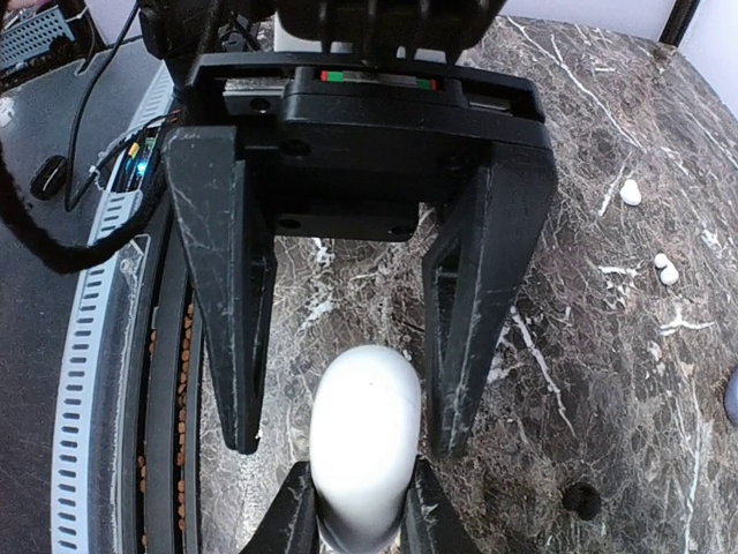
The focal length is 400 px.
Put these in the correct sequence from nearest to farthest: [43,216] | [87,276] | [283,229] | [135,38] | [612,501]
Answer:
[283,229] → [612,501] → [87,276] → [43,216] → [135,38]

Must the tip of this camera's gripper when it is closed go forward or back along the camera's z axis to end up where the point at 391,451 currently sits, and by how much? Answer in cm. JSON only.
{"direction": "back", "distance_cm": 1.8}

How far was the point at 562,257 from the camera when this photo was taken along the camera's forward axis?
0.908 feet

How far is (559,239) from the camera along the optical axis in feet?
0.933

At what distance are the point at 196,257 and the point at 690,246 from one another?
0.396 meters

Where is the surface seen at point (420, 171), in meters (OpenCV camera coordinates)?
(0.016, -0.028, 0.101)

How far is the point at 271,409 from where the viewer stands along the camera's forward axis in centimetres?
23.5

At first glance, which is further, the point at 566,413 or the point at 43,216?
the point at 43,216

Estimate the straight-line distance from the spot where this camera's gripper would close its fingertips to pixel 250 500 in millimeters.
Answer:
157

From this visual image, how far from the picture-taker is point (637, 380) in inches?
9.03

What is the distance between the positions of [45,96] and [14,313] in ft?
1.281

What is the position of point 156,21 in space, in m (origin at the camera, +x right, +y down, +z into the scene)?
(-0.171, -0.217, 0.256)

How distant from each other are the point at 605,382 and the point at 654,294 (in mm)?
94

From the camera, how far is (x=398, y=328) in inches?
10.12

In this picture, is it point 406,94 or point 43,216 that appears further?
point 43,216

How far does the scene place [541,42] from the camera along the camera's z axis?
0.425m

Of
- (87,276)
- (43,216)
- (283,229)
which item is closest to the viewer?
(283,229)

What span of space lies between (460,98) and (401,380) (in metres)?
0.069

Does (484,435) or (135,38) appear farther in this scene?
(135,38)

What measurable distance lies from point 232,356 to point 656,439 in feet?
0.940

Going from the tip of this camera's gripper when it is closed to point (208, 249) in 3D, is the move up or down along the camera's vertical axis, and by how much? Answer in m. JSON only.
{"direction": "up", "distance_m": 0.058}

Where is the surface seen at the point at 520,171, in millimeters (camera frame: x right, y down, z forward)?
(38, -25, 86)

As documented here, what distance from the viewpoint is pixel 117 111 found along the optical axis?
1.259 feet

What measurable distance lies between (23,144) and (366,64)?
55.2 centimetres

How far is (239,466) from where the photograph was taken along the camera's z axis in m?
0.218

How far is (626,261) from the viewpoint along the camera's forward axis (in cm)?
27.3

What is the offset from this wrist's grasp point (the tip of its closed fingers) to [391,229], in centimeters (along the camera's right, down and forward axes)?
(1.2, -6.9, 4.6)
